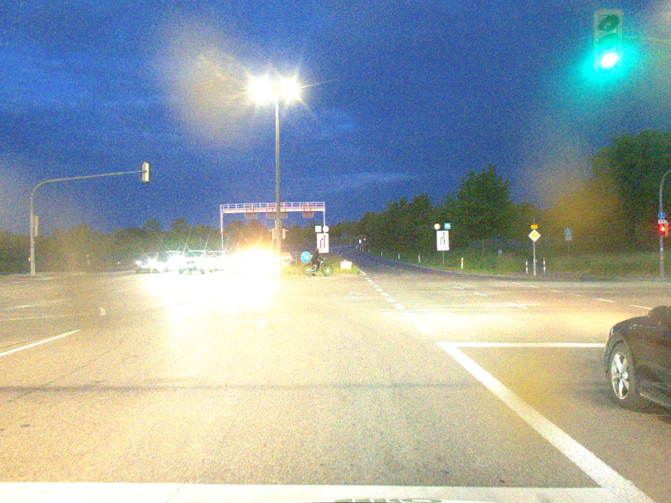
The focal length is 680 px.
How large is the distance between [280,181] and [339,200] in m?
30.8

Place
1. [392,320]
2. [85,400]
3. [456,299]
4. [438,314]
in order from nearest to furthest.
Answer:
[85,400] → [392,320] → [438,314] → [456,299]

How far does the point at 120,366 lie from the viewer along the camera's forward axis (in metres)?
9.39

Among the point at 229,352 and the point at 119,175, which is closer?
the point at 229,352

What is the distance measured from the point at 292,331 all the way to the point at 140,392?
20.1 feet

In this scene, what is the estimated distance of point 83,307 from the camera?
65.9ft

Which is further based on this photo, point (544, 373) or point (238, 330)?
point (238, 330)

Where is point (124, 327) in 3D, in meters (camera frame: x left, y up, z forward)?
(4.44, -1.52, 14.39)

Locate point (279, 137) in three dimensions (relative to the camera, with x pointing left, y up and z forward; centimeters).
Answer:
(344, 673, 4210)

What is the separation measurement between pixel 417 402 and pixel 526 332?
7.18 meters

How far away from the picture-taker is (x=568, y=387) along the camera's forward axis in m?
7.87

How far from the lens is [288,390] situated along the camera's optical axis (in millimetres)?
7717

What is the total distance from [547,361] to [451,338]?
270cm

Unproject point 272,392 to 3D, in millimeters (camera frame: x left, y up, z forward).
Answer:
(700, -1513, 7626)

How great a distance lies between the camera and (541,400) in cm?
720

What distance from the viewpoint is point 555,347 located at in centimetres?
1125

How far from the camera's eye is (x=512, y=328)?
14217 mm

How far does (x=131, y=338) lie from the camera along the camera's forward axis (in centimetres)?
1247

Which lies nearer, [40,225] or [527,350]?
[527,350]

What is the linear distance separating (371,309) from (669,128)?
46529mm

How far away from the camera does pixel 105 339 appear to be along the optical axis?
40.1 ft

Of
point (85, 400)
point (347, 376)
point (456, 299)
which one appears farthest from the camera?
point (456, 299)

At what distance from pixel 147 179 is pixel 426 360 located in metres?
35.2
